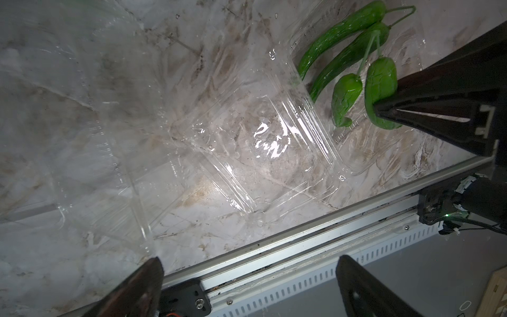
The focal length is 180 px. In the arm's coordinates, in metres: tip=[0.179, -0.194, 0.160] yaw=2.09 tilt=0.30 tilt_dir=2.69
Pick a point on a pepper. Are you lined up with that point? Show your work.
Pepper: pixel (370, 14)
Going straight down, the gripper lands at: (223, 169)
Error right in the image ≈ 0.154 m
Error up in the image ≈ 0.157 m
Image right, in the arm's axes = (cos(yaw), sin(yaw)) = (cos(2.09), sin(2.09)) = (-0.496, 0.868)
Image up, in the arm's axes = (-sin(yaw), cos(yaw)) = (-0.868, -0.496)
Move = error right * image right + error up * image up = 0.154 * (-0.496, 0.868) + 0.157 * (-0.868, -0.496) = (-0.213, 0.056) m
Goal = tip + move = (0.179, -0.194) + (-0.213, 0.056) = (-0.034, -0.138) m
Length of the move = sqrt((-0.213)^2 + 0.056^2) = 0.220 m
Lined up (within 0.02 m)? 0.220 >= 0.02, so no
